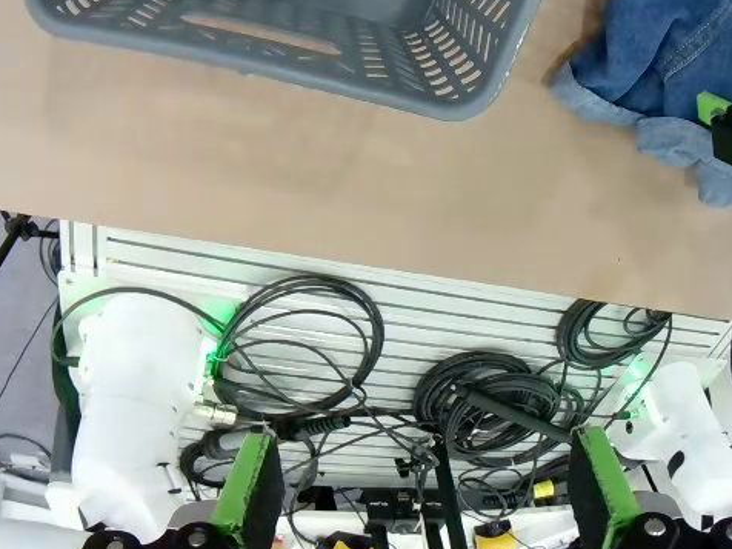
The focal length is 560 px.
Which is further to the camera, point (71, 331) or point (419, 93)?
point (71, 331)

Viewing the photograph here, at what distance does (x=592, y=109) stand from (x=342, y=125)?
0.18m

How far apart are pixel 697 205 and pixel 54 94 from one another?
0.55 m

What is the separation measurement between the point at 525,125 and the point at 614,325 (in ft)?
1.55

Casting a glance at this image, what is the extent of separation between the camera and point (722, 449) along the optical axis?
27.51 inches

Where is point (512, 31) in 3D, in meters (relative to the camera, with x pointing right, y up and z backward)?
(0.064, 0.109, -0.226)

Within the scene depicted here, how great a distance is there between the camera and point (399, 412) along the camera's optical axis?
0.82 meters

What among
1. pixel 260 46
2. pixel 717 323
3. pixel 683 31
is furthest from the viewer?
pixel 717 323

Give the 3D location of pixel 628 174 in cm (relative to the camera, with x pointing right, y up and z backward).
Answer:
(22.1, 8.5, -43.0)

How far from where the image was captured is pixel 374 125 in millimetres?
385

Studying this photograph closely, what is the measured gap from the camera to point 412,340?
2.400ft

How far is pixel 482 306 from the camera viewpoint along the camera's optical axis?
70.5cm

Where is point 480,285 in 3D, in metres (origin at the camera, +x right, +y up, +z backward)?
(0.141, -0.013, -0.679)

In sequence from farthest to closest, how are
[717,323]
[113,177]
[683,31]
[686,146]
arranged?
1. [717,323]
2. [113,177]
3. [686,146]
4. [683,31]

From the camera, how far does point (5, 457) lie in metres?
1.95

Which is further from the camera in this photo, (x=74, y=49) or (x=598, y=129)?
(x=598, y=129)

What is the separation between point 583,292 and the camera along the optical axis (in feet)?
1.67

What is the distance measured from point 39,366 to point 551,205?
179.1 centimetres

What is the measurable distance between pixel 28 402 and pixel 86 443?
5.334ft

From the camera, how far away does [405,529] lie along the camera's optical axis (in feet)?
3.05

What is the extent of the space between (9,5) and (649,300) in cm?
62.8

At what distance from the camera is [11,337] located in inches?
61.81

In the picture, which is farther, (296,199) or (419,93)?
(296,199)
